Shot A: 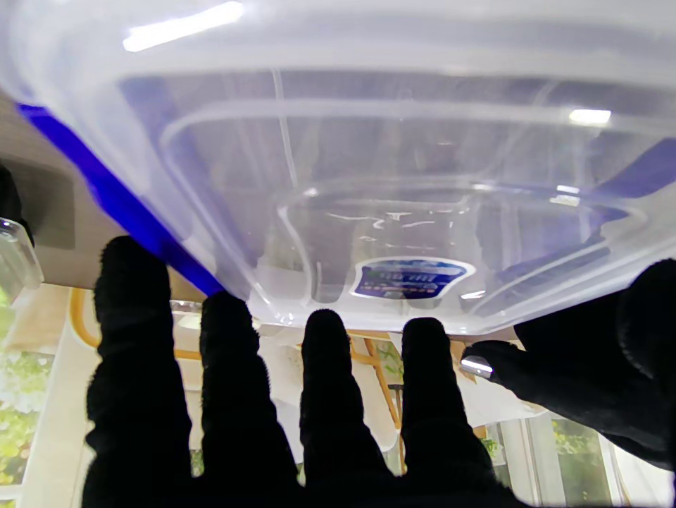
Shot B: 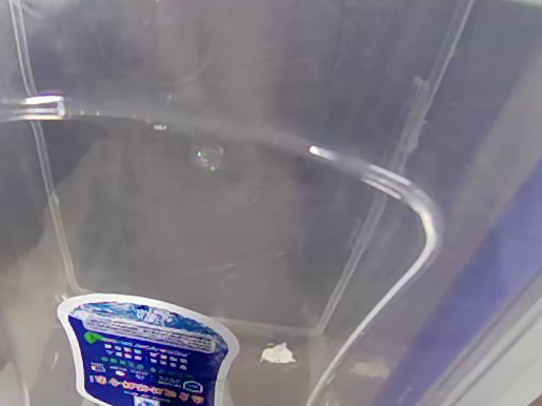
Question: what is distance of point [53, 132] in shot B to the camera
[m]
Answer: 0.122 m

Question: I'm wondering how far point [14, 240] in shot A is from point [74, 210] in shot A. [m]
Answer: 0.047 m

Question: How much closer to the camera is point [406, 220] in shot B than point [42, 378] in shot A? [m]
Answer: 0.277 m

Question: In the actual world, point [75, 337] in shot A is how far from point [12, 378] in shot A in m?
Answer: 0.071 m

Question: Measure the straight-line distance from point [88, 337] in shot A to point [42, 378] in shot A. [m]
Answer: 0.060 m

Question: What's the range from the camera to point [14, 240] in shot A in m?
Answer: 0.201 m

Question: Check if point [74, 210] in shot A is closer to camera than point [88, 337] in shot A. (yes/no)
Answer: yes

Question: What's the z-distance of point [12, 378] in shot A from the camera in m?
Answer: 0.402 m

